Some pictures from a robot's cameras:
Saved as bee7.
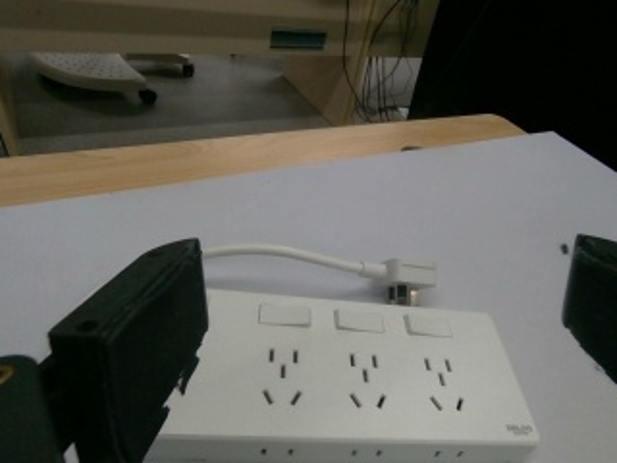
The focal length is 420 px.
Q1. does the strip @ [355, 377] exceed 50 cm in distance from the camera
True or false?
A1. False.

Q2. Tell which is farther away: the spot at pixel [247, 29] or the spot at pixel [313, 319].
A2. spot at pixel [247, 29]

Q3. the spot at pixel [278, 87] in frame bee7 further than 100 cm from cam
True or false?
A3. True.

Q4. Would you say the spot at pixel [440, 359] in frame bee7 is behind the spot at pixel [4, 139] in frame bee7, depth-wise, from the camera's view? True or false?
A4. False.

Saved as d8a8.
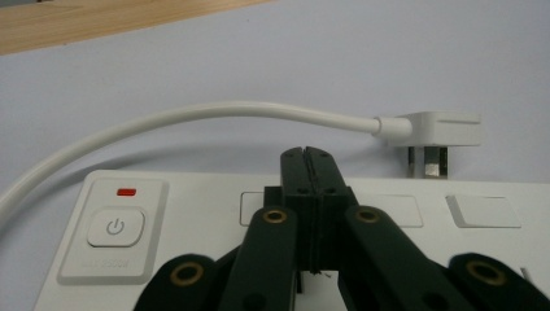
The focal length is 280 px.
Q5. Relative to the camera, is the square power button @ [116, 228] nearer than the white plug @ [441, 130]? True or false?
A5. True.

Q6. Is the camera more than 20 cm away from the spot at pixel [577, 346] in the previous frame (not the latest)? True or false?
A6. True.

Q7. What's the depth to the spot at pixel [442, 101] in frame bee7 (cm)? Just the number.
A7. 139.8

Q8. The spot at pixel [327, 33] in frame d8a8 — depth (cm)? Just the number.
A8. 22.2

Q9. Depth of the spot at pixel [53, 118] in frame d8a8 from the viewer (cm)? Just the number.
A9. 15.4

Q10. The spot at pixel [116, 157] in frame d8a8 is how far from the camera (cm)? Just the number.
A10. 14.5

